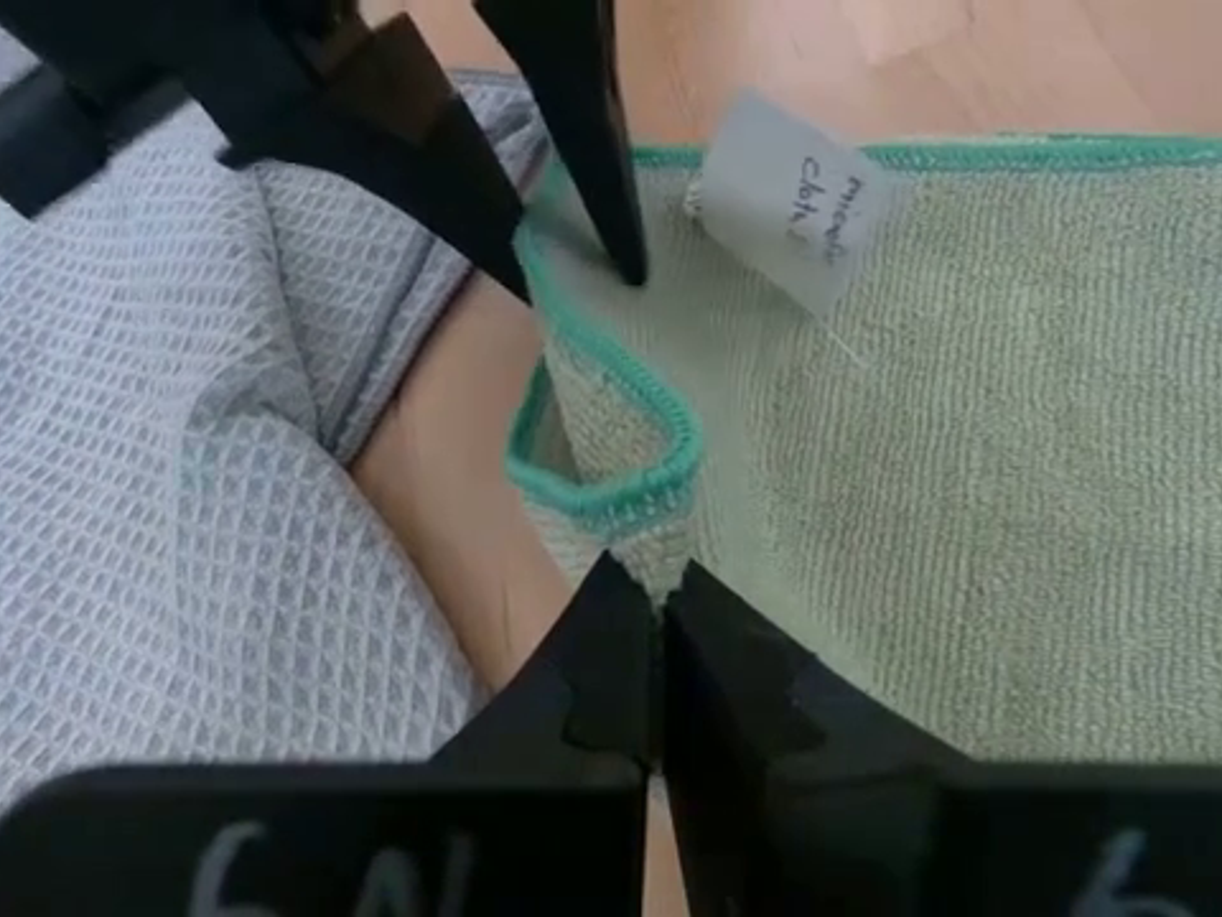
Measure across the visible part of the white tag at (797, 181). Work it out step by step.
Physical size ≈ 3.3 cm
Edge pixels: (749, 265), (825, 135)
Size in the image = √((825 - 749)² + (265 - 135)²) = 151 px
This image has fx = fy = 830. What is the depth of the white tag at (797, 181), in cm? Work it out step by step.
Distance = focal length × physical size / size in the image = 830 × 3.3 / 151 = 18.1 cm
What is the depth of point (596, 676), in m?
0.071
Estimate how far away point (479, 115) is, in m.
0.247
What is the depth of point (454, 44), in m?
0.277
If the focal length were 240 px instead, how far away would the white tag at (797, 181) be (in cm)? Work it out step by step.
Distance = focal length × physical size / size in the image = 240 × 3.3 / 151 = 5.2 cm
